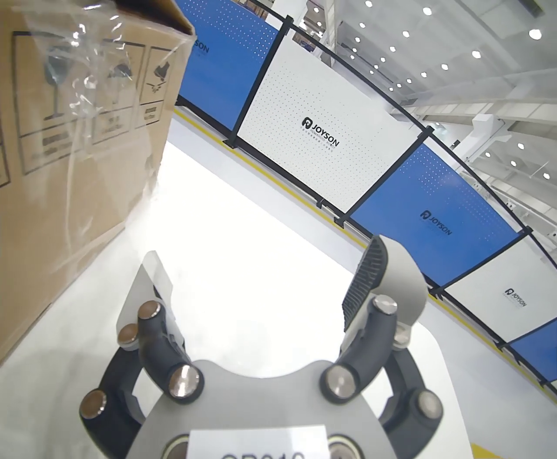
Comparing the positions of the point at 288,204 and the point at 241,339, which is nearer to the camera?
the point at 241,339

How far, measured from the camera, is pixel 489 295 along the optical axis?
2.230 m

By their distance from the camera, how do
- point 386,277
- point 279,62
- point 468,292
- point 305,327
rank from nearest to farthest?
point 386,277 → point 305,327 → point 279,62 → point 468,292

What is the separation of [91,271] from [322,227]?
1.827 meters

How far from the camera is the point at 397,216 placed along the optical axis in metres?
2.181

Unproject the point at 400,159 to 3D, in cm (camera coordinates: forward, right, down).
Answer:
(191.8, 120.4, -67.1)

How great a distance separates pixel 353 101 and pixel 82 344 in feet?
7.370

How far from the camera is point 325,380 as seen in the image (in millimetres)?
57

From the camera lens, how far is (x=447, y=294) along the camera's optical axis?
238.3 centimetres

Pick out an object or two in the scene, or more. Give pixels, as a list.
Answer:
- box (73, 143)

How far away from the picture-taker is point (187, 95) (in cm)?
217.2

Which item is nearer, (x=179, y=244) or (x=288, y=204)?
(x=179, y=244)

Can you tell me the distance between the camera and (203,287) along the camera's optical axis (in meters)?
0.207

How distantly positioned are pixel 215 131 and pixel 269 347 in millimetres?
2364

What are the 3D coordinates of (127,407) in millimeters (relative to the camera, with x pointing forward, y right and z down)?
(67, -48, 58)

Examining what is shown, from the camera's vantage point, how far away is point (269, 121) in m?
2.092

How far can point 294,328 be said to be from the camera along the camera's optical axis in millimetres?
228

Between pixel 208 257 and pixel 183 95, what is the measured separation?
2.604m
